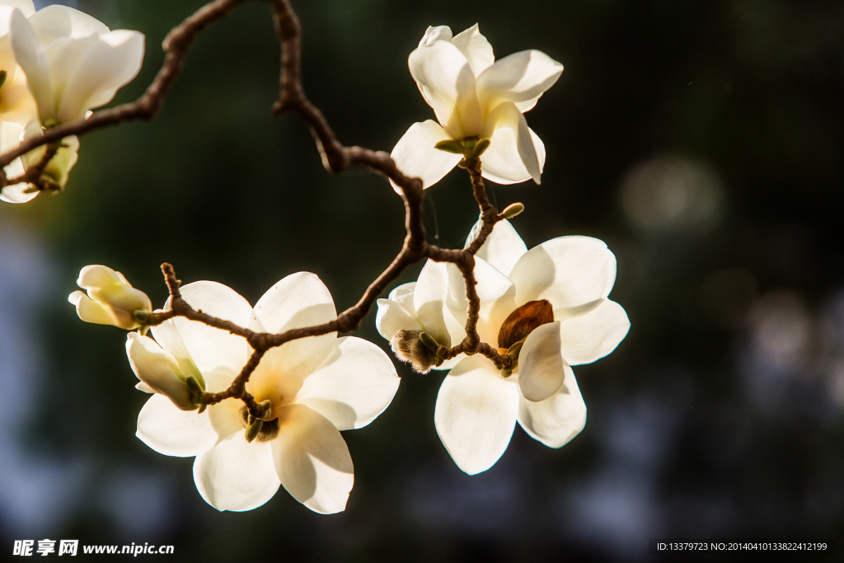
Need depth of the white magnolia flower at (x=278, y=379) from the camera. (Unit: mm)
I'd say 341mm.

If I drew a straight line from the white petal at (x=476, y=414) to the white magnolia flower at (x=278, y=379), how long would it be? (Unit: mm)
That's roughly 99mm.

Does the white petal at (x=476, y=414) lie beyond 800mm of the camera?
No.

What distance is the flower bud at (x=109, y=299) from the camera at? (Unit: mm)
Estimated at 292mm.

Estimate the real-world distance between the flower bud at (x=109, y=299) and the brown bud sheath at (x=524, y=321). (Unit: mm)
Looks like 192mm.

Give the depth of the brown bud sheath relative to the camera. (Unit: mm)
The brown bud sheath sits about 357mm away.

